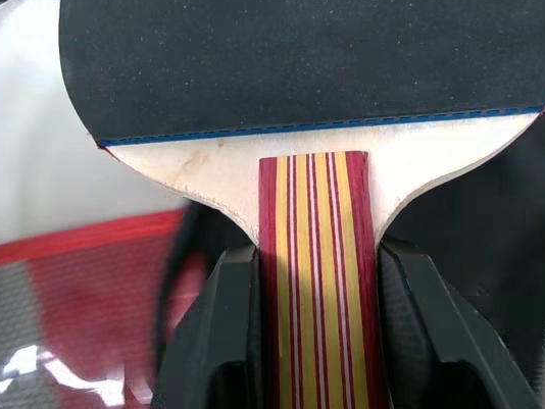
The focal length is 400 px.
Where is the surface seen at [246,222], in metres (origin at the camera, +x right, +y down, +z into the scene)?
(-0.006, 0.004, 0.095)

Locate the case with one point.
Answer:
[46, 327]

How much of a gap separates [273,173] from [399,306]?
0.141ft

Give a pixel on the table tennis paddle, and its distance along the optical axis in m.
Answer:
[321, 45], 0.106 m

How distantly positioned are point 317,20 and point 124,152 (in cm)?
6.2

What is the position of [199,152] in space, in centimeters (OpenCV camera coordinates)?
(-1.9, -1.4, 10.6)

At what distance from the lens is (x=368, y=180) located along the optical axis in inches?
3.76

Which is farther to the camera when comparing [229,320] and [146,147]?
[146,147]

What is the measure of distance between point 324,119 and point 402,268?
4.7cm

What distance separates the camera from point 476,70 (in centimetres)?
10.1

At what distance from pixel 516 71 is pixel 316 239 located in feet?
0.219

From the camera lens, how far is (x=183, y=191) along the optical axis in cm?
10.4

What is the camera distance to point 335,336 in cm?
7.6

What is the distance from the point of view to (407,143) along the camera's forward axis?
0.326ft

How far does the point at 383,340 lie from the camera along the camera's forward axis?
0.077 meters

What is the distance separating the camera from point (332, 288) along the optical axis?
79mm

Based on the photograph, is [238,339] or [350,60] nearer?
[238,339]

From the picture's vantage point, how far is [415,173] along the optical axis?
0.318 feet

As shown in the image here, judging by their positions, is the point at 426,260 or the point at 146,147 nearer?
the point at 426,260
